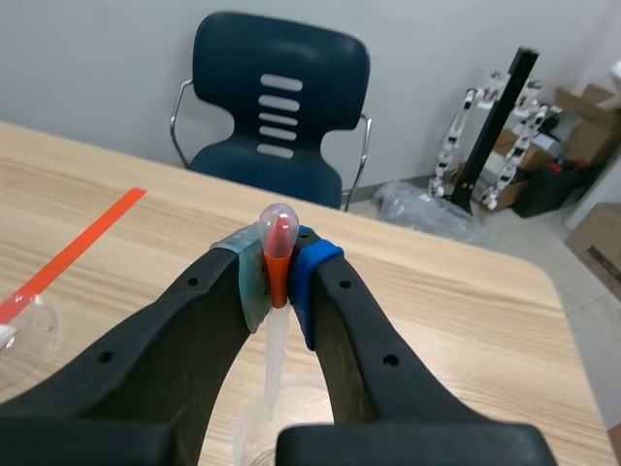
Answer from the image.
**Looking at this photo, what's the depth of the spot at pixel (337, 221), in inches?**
about 19.1 inches

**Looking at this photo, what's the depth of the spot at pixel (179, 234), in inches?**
about 16.9 inches

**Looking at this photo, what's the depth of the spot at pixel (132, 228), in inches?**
about 16.8 inches

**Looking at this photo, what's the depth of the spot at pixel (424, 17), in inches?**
about 50.5 inches

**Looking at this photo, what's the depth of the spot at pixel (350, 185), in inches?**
about 64.5 inches

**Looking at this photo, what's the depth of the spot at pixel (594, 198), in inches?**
about 68.5 inches

